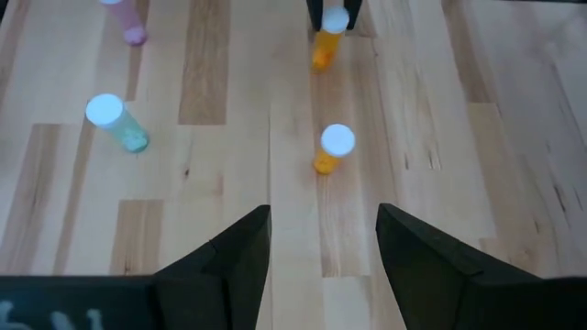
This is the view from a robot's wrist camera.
Ranking the objects by how close they appear to the image's bottom edge, closest first, does the white-capped green bottle at pixel (108, 115) rank above the pink bottle at pixel (125, 17)?
=> Yes
If the white-capped green bottle at pixel (108, 115) and the small orange bottle at pixel (337, 140) were accidentally swapped, on which side of the white-capped green bottle at pixel (108, 115) would the small orange bottle at pixel (337, 140) then be, right or left?
=> Left
To centre the pink bottle at pixel (125, 17) by extending the frame, which side should I extend, right or left?
=> Left
To bring the small orange bottle at pixel (337, 140) horizontally closer to the white-capped green bottle at pixel (108, 115), is moving it rightward in the image the wrong way?
=> Yes
